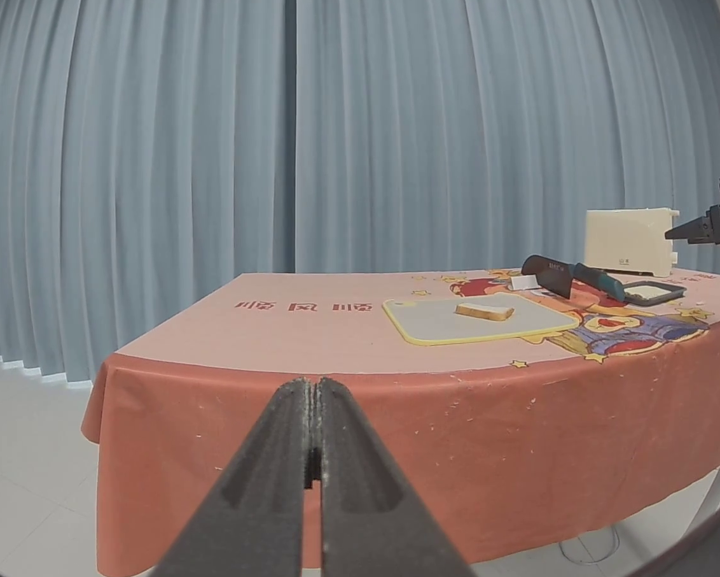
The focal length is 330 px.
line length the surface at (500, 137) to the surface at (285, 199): 3.1 feet
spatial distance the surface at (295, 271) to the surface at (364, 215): 1.2 feet
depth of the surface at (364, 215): 4.4 feet
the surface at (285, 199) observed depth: 4.2 feet
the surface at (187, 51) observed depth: 3.6 feet
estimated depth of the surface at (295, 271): 4.3 feet
